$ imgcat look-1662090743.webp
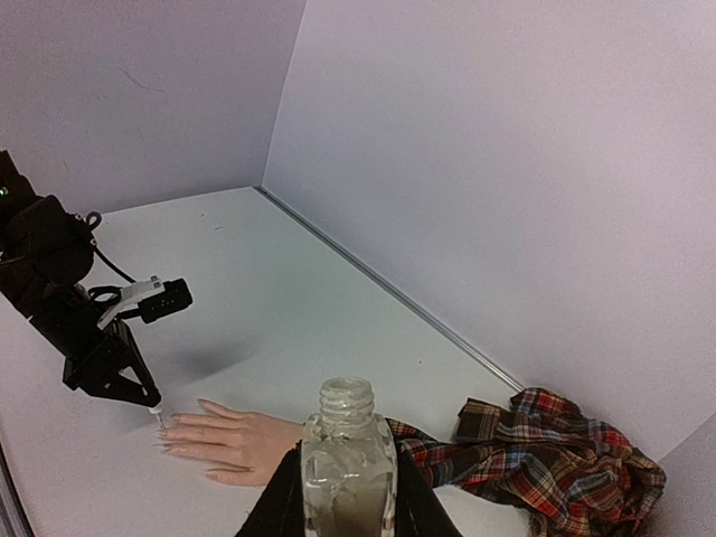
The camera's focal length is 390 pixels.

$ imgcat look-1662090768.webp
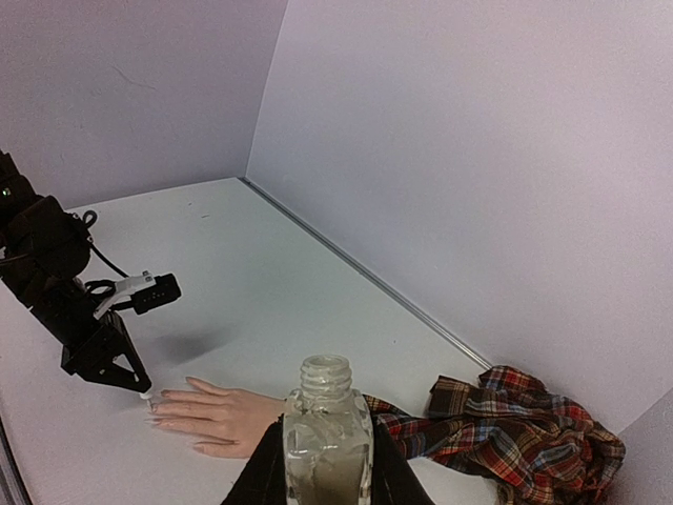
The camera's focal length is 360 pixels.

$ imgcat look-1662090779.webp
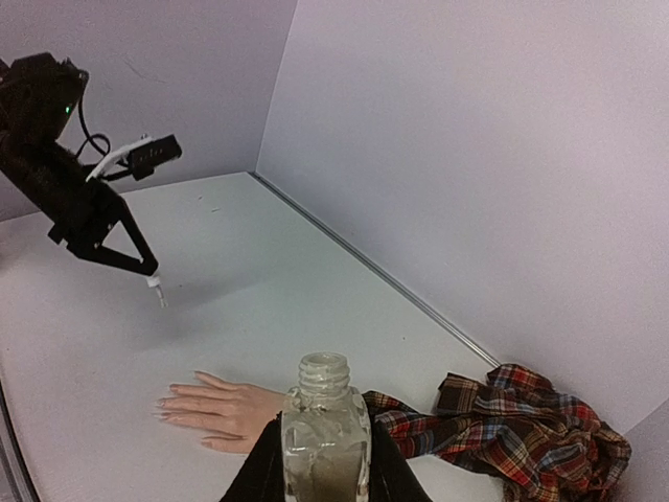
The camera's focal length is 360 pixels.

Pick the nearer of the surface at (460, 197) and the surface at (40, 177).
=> The surface at (40, 177) is nearer the lens.
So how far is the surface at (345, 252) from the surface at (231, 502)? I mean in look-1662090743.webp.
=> Straight line: 604 mm.
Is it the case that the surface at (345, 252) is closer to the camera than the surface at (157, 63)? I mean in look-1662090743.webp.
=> no
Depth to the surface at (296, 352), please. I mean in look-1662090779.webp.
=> I'd say 535 mm.
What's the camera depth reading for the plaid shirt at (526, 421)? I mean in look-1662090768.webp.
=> I'd estimate 422 mm.
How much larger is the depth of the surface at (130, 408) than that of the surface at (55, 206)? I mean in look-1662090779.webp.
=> Roughly 122 mm.
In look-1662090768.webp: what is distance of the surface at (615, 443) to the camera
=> The surface at (615, 443) sits about 396 mm away.
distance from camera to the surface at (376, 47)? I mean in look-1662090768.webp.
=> 668 mm, roughly.
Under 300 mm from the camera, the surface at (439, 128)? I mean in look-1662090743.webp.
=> no
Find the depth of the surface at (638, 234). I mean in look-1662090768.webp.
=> Depth: 438 mm.
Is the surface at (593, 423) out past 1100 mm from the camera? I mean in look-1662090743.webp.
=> no
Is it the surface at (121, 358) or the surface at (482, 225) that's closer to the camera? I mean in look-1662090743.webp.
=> The surface at (121, 358) is closer.
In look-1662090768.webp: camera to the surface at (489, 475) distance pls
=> The camera is 412 mm from the surface at (489, 475).
